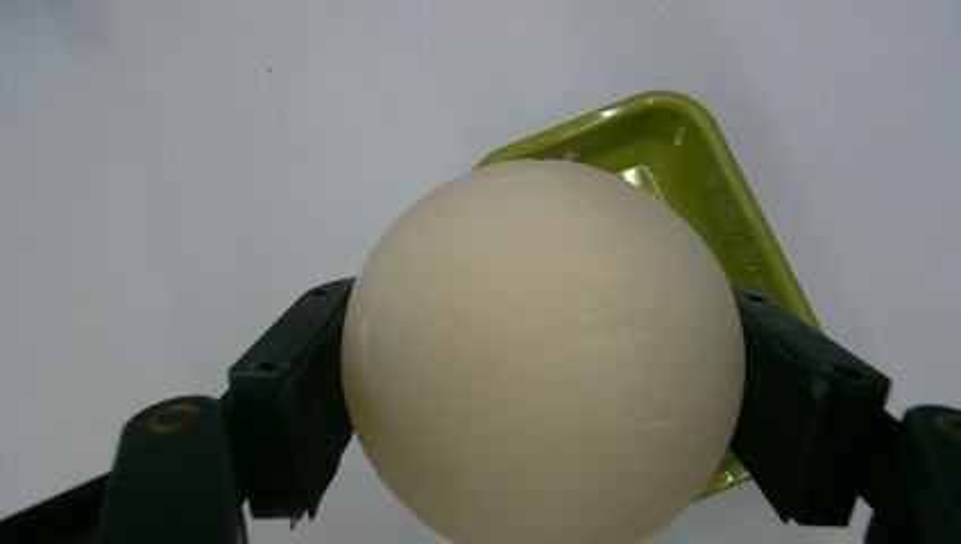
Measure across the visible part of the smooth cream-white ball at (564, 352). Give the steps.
Real size: about 6.1 cm
Endpoints: (343, 352), (742, 352)
Size in the image = 742 - 343 = 399 px
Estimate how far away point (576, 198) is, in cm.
7.2
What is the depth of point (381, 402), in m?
0.071
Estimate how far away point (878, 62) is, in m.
0.203
